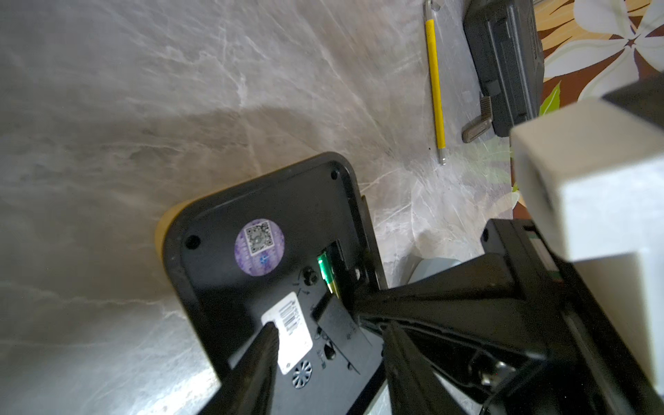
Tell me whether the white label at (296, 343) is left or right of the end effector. left
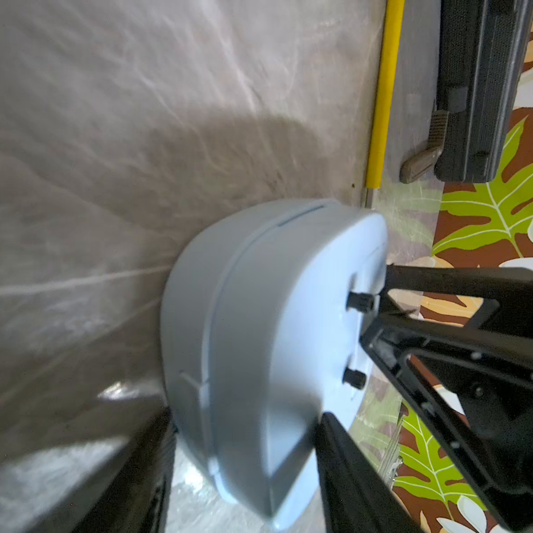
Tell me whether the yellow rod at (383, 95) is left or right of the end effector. right
